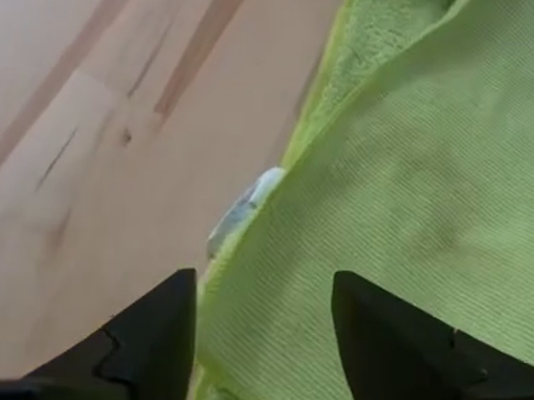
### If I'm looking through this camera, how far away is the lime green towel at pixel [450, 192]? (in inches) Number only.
8.1

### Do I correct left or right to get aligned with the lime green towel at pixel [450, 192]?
right

